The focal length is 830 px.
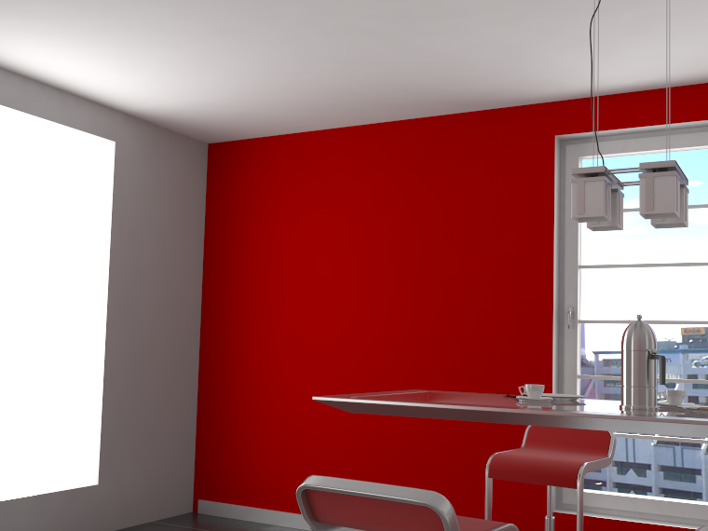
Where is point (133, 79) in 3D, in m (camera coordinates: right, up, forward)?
(-1.21, 1.02, 4.56)

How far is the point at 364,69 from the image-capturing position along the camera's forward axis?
430cm

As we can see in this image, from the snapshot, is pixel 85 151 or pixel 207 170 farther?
pixel 207 170

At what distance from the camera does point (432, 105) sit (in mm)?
4897

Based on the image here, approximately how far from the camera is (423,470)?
4898 mm

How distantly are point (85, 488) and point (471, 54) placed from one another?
10.8 feet

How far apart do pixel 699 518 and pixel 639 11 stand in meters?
2.56

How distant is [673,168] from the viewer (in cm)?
244

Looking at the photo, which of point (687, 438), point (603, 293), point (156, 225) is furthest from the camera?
point (156, 225)

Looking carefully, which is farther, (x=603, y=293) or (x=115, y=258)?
(x=115, y=258)

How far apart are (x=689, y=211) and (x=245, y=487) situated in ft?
10.7

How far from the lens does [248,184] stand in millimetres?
5735

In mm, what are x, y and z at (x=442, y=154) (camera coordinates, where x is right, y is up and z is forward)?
(540, 676, 5051)

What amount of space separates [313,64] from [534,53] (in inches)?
43.3

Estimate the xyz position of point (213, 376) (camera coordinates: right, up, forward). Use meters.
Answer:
(-0.97, -0.77, 5.71)

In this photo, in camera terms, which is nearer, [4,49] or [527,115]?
[4,49]

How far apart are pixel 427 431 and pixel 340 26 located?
2425 millimetres

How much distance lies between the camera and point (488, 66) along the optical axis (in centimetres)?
421

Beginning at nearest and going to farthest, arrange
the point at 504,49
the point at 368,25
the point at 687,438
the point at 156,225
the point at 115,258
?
the point at 368,25 → the point at 504,49 → the point at 687,438 → the point at 115,258 → the point at 156,225

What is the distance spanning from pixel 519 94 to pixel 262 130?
1.79 meters

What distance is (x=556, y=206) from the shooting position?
473 cm

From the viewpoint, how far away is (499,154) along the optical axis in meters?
4.88

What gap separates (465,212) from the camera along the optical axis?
4942 mm
